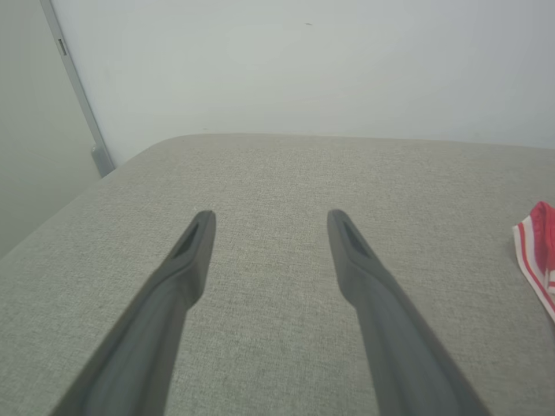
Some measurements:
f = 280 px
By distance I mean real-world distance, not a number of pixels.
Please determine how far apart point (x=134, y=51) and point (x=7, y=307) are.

0.65 m

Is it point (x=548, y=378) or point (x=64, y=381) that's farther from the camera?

point (x=64, y=381)

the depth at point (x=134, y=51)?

0.67 m

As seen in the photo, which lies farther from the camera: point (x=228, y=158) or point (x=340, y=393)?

point (x=228, y=158)

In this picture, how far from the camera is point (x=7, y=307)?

0.24 m

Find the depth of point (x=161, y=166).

0.42 m

